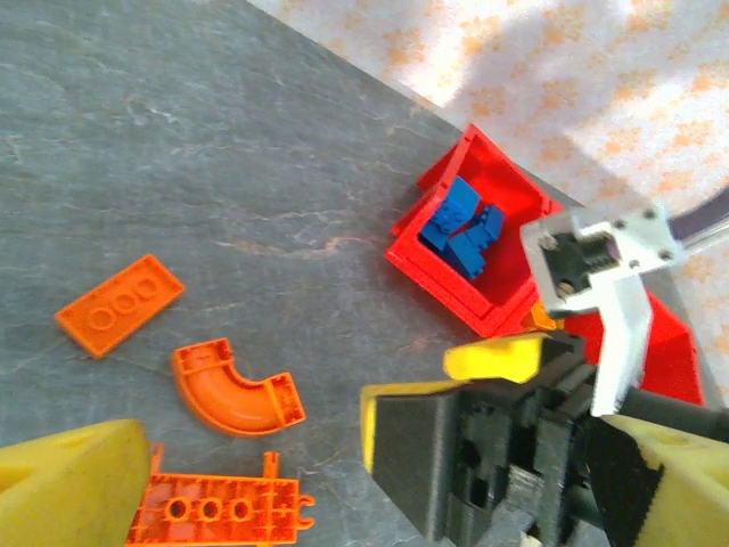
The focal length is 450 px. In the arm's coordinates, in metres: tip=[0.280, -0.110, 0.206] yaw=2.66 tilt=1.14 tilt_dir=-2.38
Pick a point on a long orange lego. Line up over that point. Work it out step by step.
Long orange lego: at (186, 509)
Spot straight below the gripper: (165, 512)
Error right in the image ~ 0.008 m
Error up in the image ~ 0.001 m
Image right, in the arm's axes = (cos(yaw), sin(yaw)) = (cos(2.66), sin(2.66)) = (-0.886, 0.463)
Image up, in the arm's axes = (-sin(yaw), cos(yaw)) = (-0.463, -0.886)
Move = error right * image right + error up * image up = 0.008 * (-0.886, 0.463) + 0.001 * (-0.463, -0.886) = (-0.008, 0.003) m
Goal = tip + move = (0.280, -0.110) + (-0.008, 0.003) = (0.272, -0.107) m
Distance to move = sqrt((-0.008)**2 + 0.003**2) = 0.009 m
Lined up before moving (within 0.02 m)? 0.009 < 0.02, so yes
